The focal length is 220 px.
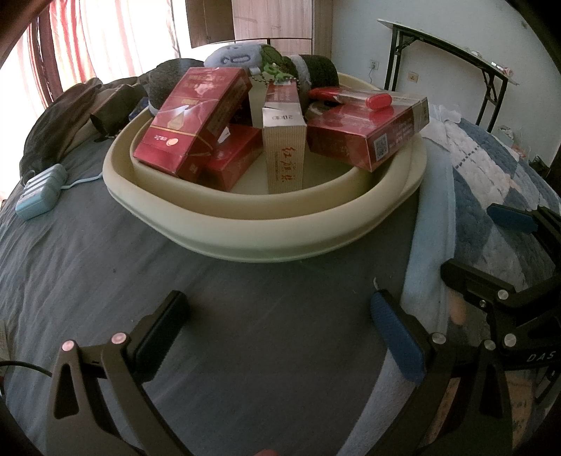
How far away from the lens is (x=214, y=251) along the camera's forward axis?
0.102 meters

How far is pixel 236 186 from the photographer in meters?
0.157

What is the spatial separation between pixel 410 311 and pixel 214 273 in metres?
0.116

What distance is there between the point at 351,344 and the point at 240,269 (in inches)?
2.97

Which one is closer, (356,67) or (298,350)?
(298,350)

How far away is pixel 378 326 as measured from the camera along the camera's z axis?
3.76 inches

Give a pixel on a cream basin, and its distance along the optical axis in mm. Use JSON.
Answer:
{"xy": [252, 228], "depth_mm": 95}

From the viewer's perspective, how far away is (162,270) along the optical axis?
12.6 centimetres

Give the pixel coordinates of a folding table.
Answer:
(448, 49)

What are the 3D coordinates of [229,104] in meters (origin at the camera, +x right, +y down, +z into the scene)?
(-0.034, -0.093, 0.135)

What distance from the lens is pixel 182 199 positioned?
0.397 ft

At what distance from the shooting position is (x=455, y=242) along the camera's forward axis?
0.120 m

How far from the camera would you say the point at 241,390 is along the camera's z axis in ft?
0.284

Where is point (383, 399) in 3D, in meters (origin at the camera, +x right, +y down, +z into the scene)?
(0.053, 0.084, 0.076)

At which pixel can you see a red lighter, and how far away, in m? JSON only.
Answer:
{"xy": [376, 101], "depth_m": 0.115}

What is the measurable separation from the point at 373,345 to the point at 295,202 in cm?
8.8

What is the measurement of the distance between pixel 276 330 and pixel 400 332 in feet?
0.202

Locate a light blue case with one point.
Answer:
(40,191)

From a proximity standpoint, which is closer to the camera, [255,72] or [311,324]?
[311,324]

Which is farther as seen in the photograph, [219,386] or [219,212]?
[219,212]

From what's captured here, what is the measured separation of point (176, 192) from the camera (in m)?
0.123
